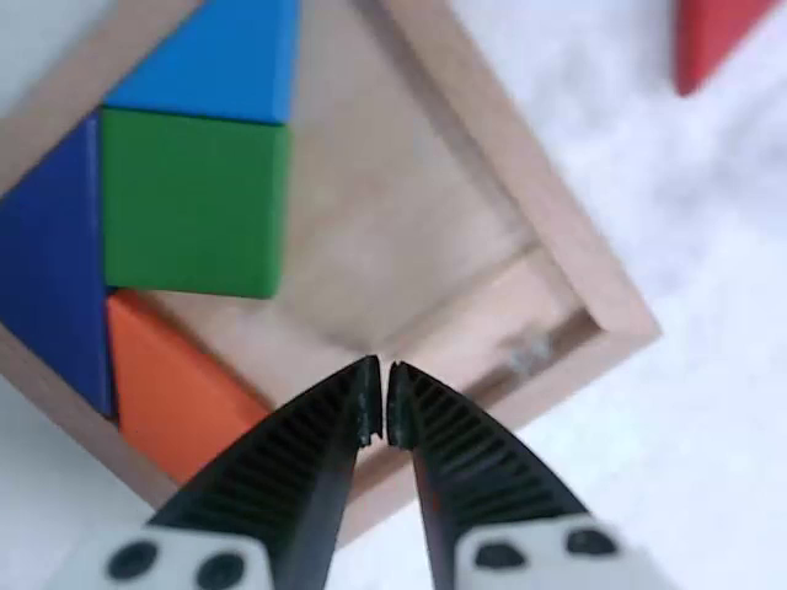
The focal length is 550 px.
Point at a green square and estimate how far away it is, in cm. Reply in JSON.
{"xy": [191, 203], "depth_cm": 11.1}
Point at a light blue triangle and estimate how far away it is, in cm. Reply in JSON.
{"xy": [223, 55], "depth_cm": 10.3}
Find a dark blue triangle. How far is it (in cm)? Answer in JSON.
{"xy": [49, 283], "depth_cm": 11.5}
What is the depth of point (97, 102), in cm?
10.5
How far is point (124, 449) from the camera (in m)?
0.131
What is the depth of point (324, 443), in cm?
9.9
